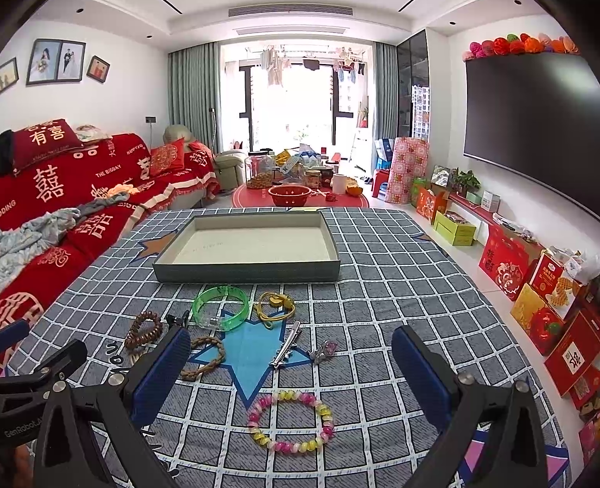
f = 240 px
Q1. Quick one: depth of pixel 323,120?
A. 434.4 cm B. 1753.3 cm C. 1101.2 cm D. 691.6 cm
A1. A. 434.4 cm

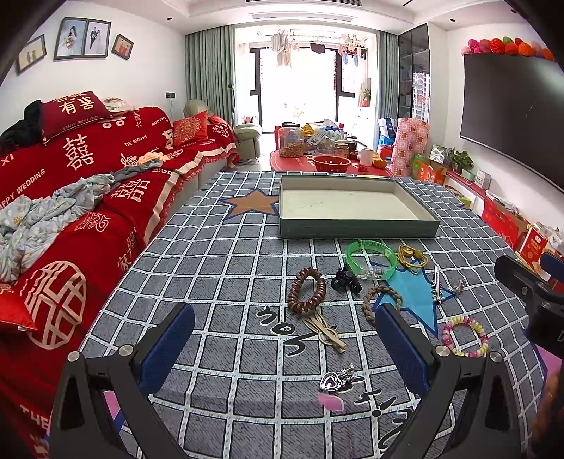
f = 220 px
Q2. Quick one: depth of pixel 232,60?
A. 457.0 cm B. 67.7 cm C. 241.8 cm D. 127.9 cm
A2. C. 241.8 cm

